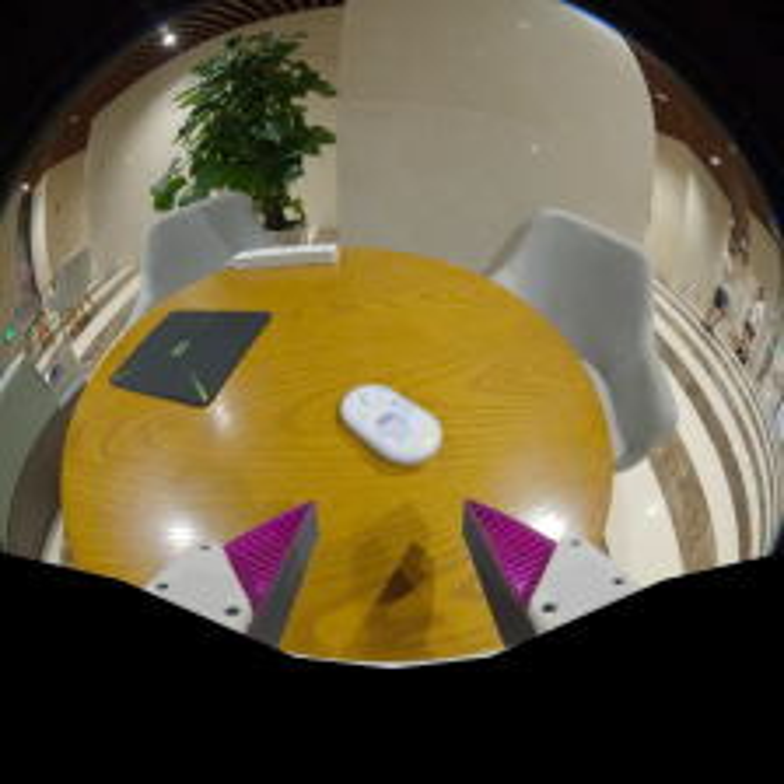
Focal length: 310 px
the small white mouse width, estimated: 2 inches
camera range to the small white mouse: 11 inches
